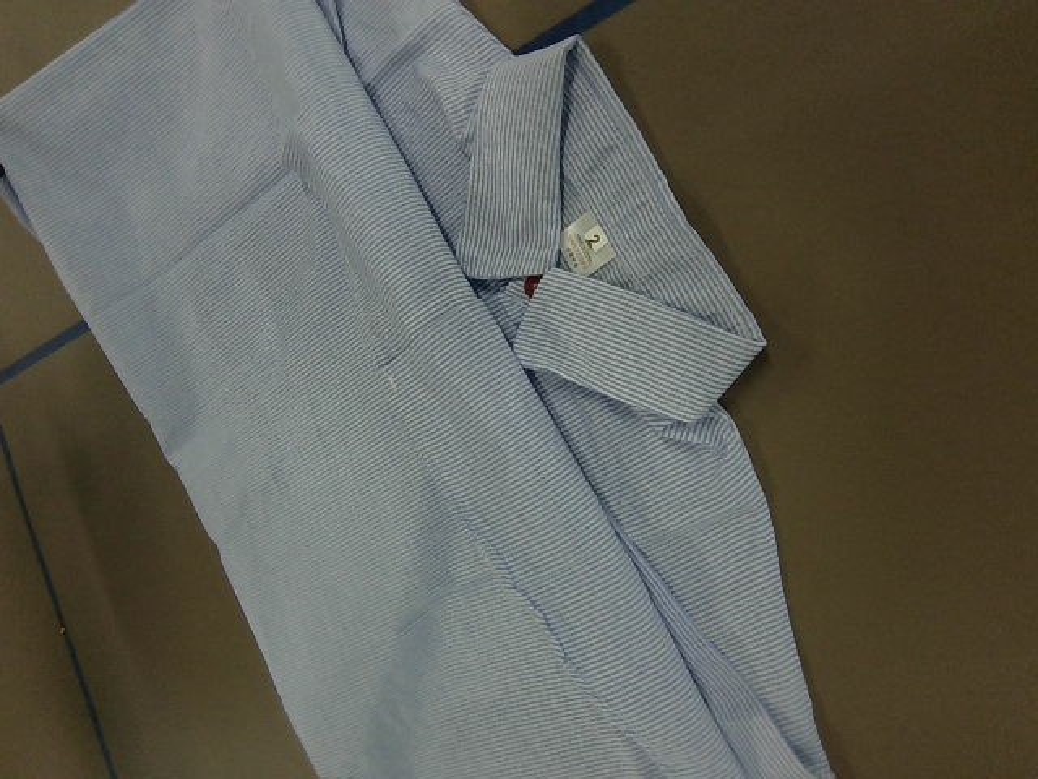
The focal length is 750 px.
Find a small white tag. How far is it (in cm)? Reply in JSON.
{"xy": [589, 244], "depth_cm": 34.4}
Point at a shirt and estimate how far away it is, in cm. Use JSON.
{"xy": [307, 455], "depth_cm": 43.7}
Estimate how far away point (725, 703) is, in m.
0.34
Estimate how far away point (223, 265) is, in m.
0.45
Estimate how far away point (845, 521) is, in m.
0.32
